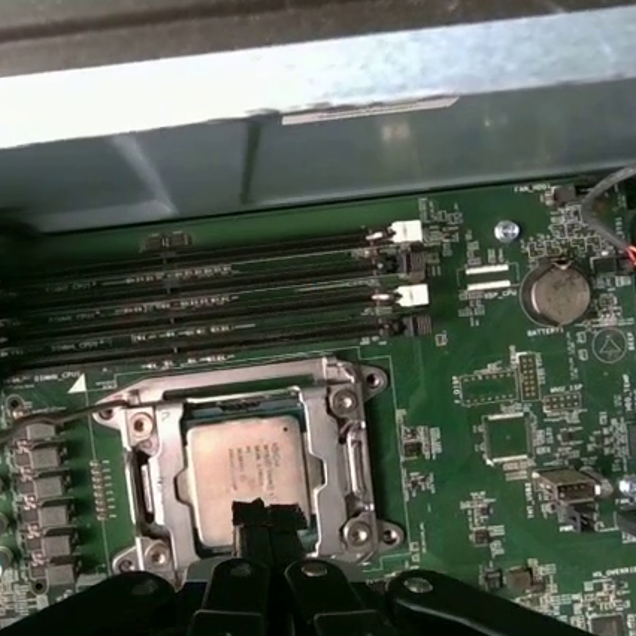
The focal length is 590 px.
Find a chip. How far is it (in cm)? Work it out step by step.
Location: (242, 460)
Edges: (191, 487), (305, 475)
Apparent size = sqrt((305 - 191)**2 + (487 - 475)**2) = 115 px
True size ~ 3.9 cm
Depth = focal length * true size / apparent size = 590 * 3.9 / 115 = 20.0 cm
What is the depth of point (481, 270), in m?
0.208
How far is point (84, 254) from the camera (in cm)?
20.8
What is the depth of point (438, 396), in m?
0.209
